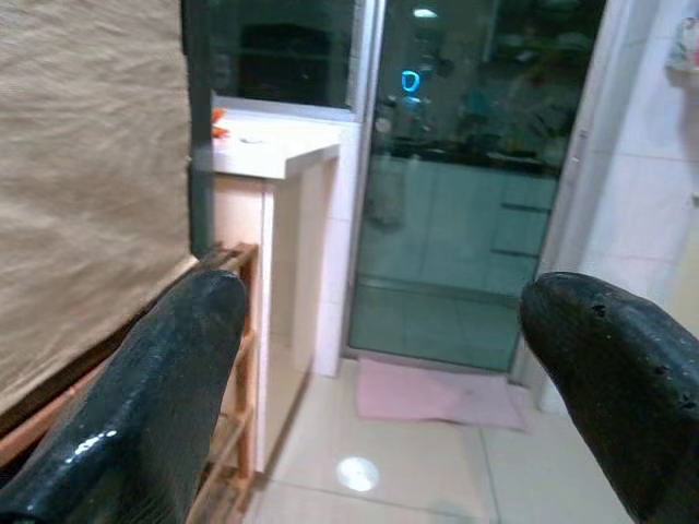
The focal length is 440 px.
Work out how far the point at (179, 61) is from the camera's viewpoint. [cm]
50.9
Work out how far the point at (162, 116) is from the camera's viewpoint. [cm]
49.0
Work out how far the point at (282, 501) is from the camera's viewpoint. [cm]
99.7
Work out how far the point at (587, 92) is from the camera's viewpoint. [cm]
121.2
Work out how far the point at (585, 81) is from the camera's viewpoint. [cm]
122.4
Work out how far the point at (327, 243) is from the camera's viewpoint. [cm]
133.6
